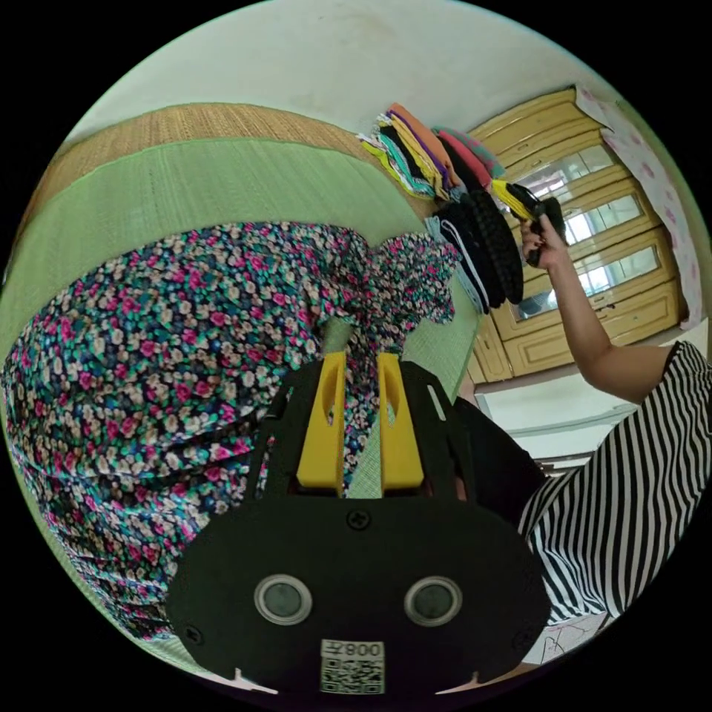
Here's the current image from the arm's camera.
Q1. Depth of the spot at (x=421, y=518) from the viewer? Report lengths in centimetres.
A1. 4.6 cm.

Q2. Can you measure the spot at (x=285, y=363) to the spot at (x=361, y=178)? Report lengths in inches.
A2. 22.0 in.

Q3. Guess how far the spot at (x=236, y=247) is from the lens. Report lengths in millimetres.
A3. 211 mm.

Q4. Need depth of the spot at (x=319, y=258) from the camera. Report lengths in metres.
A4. 0.278 m.

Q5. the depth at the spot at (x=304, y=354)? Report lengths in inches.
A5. 8.7 in.

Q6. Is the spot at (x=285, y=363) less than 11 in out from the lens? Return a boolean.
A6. True

